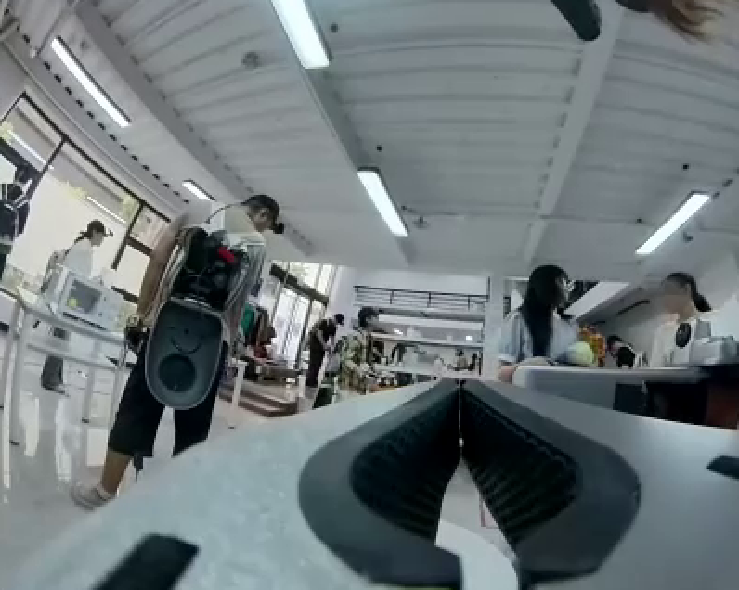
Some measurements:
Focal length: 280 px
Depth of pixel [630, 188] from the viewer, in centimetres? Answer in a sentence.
The depth of pixel [630, 188] is 188.2 centimetres.

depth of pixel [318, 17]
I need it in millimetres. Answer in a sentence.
The z-distance from the camera to pixel [318, 17] is 1376 millimetres.

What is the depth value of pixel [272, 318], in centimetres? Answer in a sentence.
The depth of pixel [272, 318] is 668.2 centimetres.

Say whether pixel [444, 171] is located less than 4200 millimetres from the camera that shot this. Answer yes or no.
yes

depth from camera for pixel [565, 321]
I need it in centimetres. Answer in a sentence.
The z-distance from the camera to pixel [565, 321] is 119.0 centimetres.

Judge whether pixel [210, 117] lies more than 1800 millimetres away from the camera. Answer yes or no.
yes

